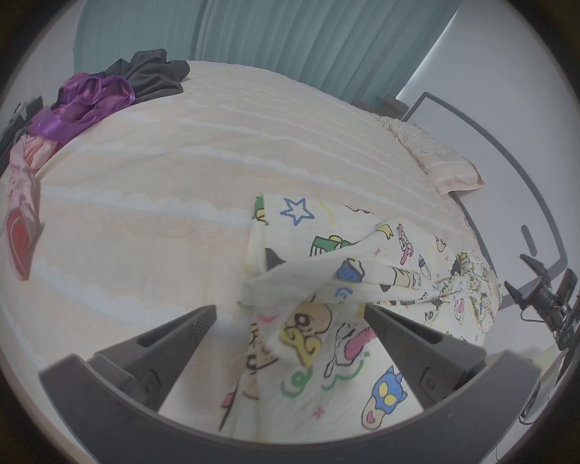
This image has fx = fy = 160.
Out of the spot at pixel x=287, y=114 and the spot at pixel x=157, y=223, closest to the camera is the spot at pixel x=157, y=223.
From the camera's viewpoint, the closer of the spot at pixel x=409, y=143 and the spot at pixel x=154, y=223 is the spot at pixel x=154, y=223.
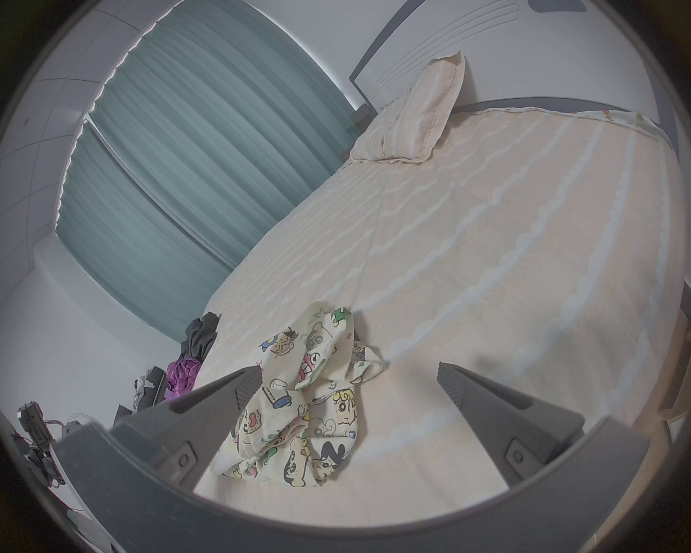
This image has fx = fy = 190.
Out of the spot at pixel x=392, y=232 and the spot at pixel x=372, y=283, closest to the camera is the spot at pixel x=372, y=283.
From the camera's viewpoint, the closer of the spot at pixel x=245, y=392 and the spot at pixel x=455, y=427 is the spot at pixel x=245, y=392.
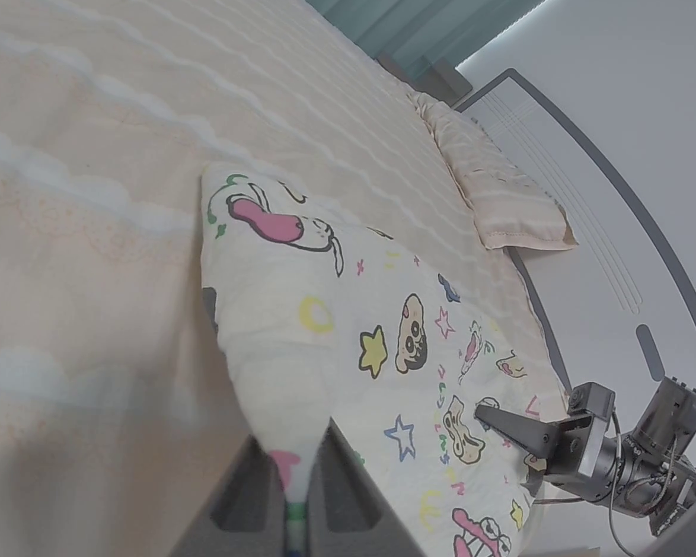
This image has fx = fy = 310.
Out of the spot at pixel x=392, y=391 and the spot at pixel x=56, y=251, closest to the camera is the spot at pixel x=56, y=251.
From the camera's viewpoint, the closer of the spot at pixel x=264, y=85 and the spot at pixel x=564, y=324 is the spot at pixel x=264, y=85.
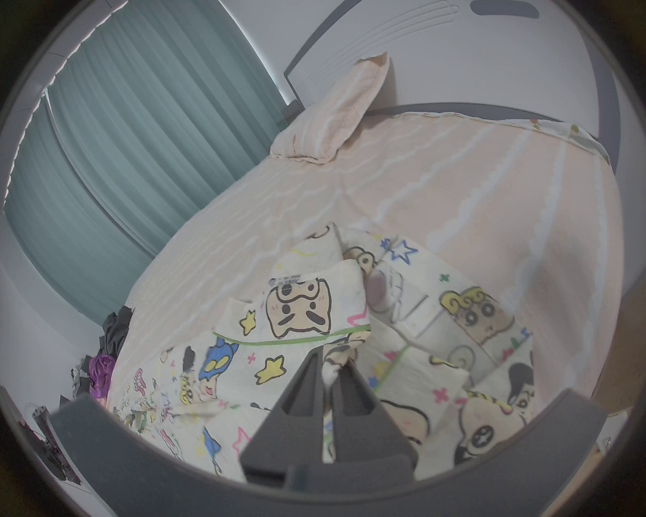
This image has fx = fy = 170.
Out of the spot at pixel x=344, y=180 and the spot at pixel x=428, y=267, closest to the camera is the spot at pixel x=428, y=267.
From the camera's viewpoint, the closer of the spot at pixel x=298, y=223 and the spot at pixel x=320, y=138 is the spot at pixel x=298, y=223.
